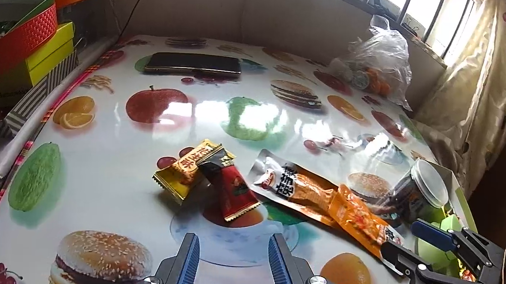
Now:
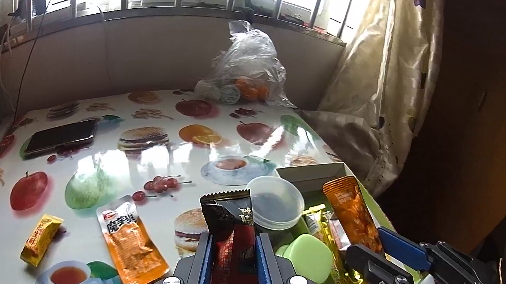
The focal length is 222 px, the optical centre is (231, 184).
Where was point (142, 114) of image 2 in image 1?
[284, 70]
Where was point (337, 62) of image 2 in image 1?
[437, 81]
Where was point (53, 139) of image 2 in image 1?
[185, 63]
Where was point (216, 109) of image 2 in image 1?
[349, 89]
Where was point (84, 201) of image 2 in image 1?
[247, 132]
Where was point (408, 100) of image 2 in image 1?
[489, 135]
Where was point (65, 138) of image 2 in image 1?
[203, 65]
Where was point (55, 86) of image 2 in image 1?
[177, 17]
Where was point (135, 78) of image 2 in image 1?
[267, 35]
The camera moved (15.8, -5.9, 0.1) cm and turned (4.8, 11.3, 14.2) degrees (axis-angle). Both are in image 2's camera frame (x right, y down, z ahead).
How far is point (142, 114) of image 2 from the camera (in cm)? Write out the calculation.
Match in image 1: (284, 70)
Lens distortion: too large to triangulate
Estimated depth: about 42.1 cm
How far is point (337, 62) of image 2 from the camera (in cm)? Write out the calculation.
Match in image 1: (437, 81)
Lens distortion: too large to triangulate
Estimated depth: about 65.4 cm
